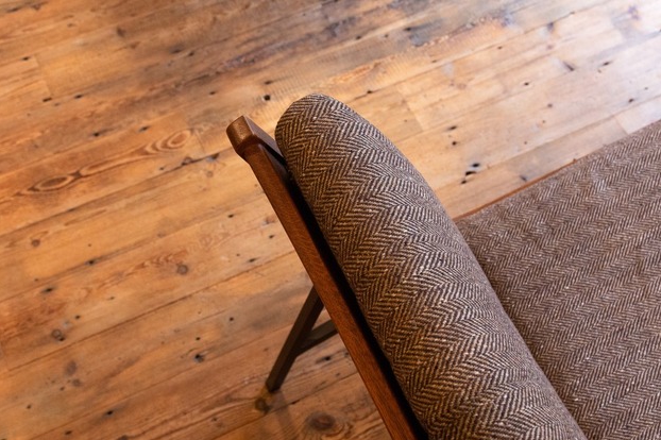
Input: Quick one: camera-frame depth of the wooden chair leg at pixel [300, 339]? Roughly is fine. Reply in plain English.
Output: The range from the camera to the wooden chair leg at pixel [300, 339] is 152 cm.
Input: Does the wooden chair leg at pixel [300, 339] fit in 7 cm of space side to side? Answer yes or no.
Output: Yes
